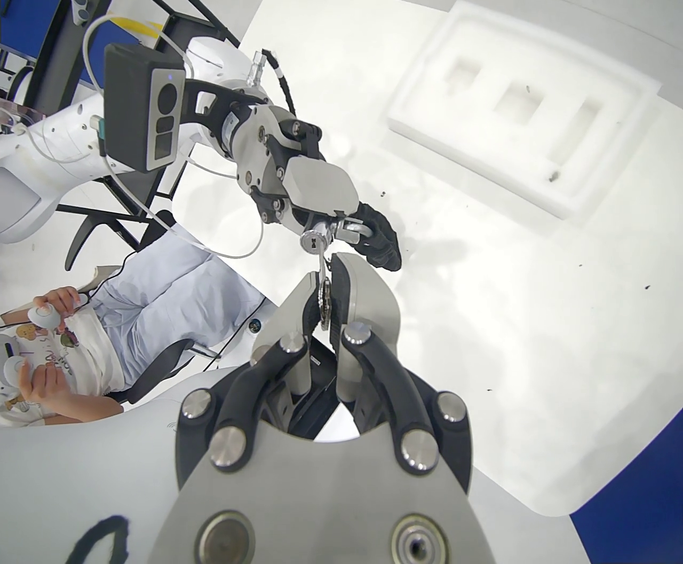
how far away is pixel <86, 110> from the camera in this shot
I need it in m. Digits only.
0.237
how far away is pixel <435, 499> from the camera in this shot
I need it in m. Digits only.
0.049
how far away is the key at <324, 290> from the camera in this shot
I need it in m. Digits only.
0.118
